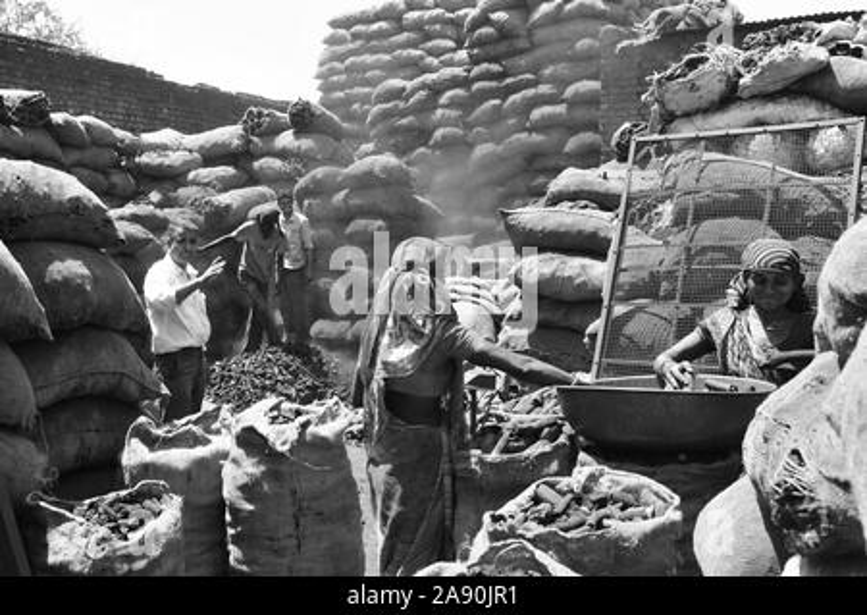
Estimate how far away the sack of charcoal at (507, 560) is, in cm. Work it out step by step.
Endpoints: (414, 574), (580, 574)
Real span ≈ 35.6 cm
Apparent span = 580 - 414 = 166 px
Focal length ≈ 920 px
Depth = focal length · real span / apparent span = 920 · 35.6 / 166 = 197.3 cm
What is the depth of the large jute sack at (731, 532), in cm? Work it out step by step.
Endpoints: (743, 474), (743, 576)
Real span ≈ 22.8 cm
Apparent span = 576 - 474 = 102 px
Depth = focal length · real span / apparent span = 920 · 22.8 / 102 = 205.6 cm
